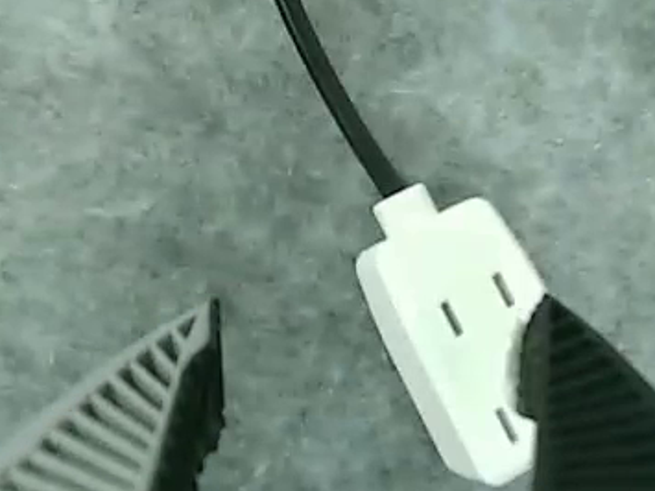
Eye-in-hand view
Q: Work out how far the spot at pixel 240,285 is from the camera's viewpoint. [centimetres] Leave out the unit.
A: 17.0
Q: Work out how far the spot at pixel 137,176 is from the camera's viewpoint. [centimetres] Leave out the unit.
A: 16.6
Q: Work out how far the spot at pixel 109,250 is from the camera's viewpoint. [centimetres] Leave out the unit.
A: 16.3
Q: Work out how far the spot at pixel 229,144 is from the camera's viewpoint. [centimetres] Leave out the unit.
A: 17.2
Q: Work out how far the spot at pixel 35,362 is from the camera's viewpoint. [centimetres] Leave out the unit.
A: 15.8
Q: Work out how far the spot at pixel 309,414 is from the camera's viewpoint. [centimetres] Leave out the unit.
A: 17.2
